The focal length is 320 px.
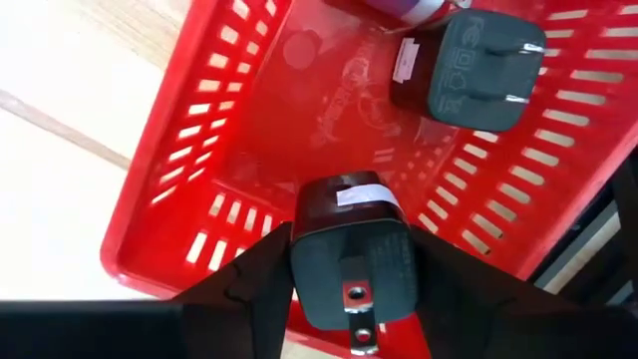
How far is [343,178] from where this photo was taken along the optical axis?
0.328 feet

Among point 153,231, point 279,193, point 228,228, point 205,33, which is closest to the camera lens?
point 205,33

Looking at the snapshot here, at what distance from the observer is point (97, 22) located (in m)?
0.111

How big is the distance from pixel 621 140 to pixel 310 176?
0.098 meters

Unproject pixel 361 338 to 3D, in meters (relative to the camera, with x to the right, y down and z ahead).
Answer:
(0.010, 0.038, 0.080)

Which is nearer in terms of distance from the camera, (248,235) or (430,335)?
(430,335)

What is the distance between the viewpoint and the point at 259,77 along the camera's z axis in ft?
0.397

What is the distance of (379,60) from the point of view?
0.123m

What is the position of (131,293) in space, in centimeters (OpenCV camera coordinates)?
(-8.7, 5.1, 14.9)

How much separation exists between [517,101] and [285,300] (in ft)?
0.285

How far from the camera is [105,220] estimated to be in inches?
5.31

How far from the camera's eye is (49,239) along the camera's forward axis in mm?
135

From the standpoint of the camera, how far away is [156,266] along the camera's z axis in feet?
0.287

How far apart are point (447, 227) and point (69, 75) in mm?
152

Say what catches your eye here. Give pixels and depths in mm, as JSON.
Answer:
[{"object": "black plug adapter", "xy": [351, 264], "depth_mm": 77}]

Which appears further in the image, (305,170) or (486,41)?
(305,170)

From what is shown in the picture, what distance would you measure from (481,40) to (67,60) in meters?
0.136

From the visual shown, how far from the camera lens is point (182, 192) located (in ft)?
0.348
